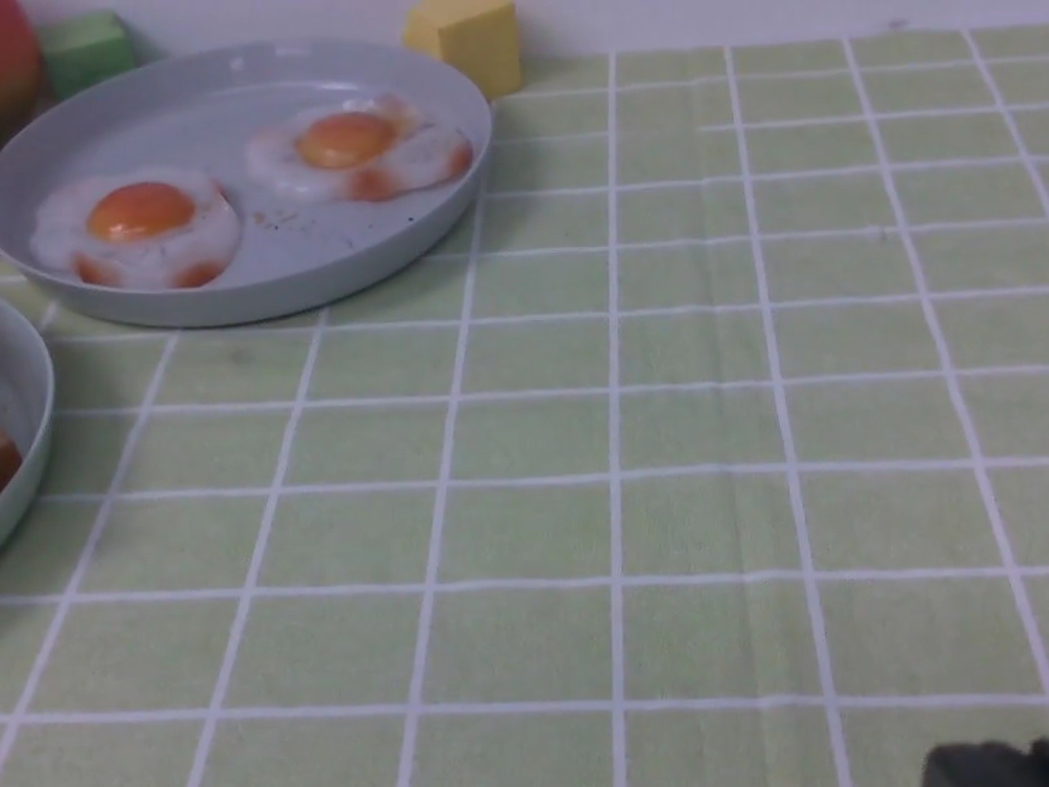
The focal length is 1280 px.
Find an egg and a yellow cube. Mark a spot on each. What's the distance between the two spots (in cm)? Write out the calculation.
Egg: at (368, 150), depth ≈ 49.6 cm
Yellow cube: at (487, 61), depth ≈ 52.8 cm
Gap in the image plane ≈ 6.5 cm
Depth gap = 52.8 - 49.6 = 3.2 cm
Total distance = √(gap in the image plane² + depth gap²) = √(6.5² + 3.2²) = 7.2 cm
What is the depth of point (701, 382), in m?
0.39
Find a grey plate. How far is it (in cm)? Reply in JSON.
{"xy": [179, 110], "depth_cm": 54.2}
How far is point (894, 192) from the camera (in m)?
0.45
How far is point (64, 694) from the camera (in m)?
0.32
